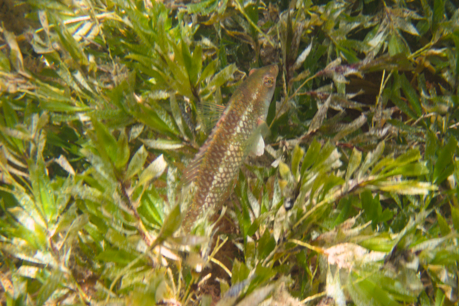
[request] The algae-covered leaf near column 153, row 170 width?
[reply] About 1 centimetre
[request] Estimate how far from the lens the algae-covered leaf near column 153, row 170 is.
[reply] About 16 centimetres
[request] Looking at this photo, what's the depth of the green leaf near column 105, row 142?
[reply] About 15 centimetres
